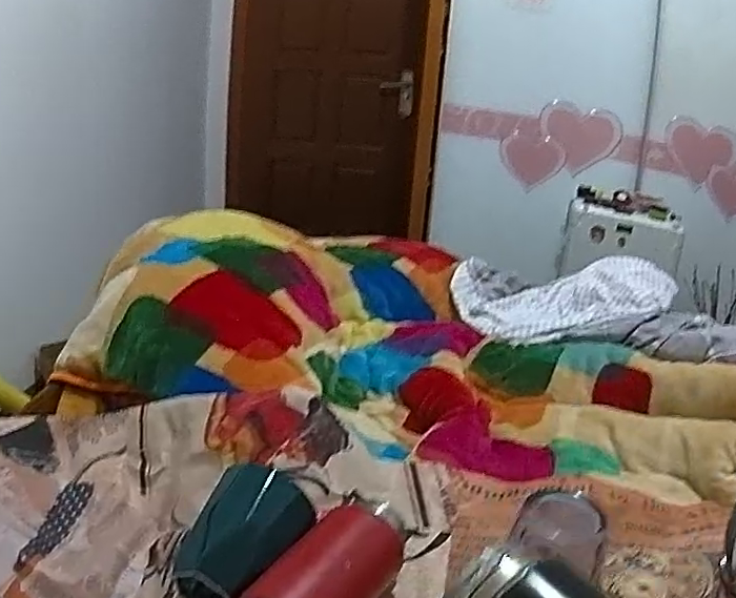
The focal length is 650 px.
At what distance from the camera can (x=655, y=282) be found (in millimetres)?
1158

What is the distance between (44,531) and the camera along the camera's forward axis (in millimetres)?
552

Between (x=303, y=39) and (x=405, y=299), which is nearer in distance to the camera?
(x=405, y=299)

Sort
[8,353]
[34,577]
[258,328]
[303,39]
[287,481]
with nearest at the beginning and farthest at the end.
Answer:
[287,481]
[34,577]
[258,328]
[8,353]
[303,39]

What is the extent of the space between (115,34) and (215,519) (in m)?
2.049

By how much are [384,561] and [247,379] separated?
392 millimetres

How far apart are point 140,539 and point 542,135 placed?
194.5cm

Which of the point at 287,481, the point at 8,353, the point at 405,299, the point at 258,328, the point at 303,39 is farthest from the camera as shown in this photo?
the point at 303,39

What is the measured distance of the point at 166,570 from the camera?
40.2cm

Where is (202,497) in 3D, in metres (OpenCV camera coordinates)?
(-0.167, 0.193, 0.609)

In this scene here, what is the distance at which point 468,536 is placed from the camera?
1.451 feet

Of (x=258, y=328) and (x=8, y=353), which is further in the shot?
(x=8, y=353)

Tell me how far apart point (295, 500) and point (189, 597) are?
3.57 inches

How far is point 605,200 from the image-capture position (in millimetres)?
1943

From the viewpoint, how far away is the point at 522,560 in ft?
0.696

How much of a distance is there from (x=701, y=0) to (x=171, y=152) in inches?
82.79

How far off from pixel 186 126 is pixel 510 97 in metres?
1.364

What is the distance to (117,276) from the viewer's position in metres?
0.951

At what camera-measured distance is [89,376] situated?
842 mm

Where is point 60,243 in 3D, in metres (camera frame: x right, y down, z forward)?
(-0.922, -0.207, 1.812)

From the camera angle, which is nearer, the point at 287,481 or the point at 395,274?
the point at 287,481

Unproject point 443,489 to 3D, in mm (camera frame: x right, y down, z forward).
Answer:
(76, 188, 622)

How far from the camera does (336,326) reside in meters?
0.997
